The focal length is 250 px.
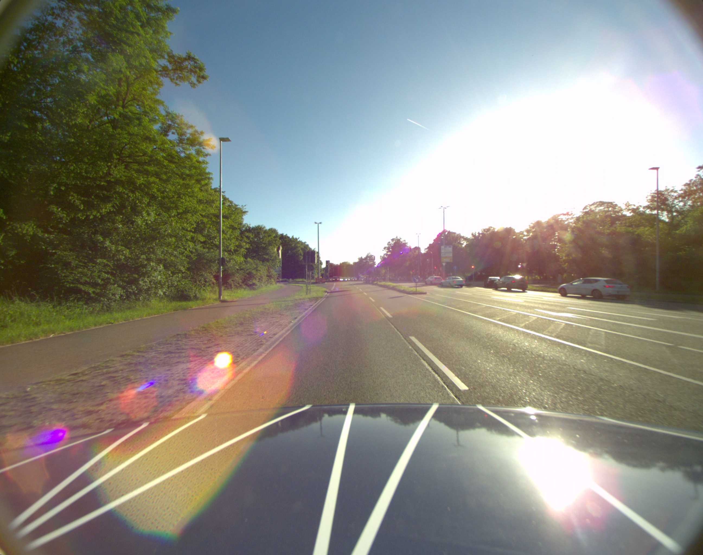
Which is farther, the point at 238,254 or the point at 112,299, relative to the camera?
the point at 238,254

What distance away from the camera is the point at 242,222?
28219 millimetres

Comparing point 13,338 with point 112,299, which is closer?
point 13,338

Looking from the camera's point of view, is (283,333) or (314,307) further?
(314,307)

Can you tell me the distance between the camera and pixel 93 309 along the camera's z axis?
8.89 m

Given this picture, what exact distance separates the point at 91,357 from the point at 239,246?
22.4m

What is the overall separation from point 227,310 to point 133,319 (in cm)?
379

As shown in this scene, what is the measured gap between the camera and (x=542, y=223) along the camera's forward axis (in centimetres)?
7015

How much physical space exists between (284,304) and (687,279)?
3019cm

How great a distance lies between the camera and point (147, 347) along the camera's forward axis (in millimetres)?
6144

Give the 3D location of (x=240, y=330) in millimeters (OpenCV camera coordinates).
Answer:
(-3797, 1697, 8345)

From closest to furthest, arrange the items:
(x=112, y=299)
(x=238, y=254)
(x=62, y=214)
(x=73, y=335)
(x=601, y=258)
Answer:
(x=73, y=335)
(x=112, y=299)
(x=62, y=214)
(x=238, y=254)
(x=601, y=258)

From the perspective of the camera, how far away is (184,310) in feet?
37.8

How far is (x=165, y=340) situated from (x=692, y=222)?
49872mm

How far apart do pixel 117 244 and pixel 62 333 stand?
238 inches

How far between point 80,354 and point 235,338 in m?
3.17

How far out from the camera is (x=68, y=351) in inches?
222

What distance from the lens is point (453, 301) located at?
47.6 ft

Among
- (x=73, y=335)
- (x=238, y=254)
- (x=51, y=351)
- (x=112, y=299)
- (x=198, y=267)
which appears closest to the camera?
(x=51, y=351)

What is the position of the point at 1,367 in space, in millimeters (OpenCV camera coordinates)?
(-6680, 1646, 4691)

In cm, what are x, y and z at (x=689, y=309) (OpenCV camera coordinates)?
(1501, 132, 1102)

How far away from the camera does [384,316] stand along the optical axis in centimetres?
981

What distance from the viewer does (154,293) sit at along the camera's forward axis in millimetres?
12056
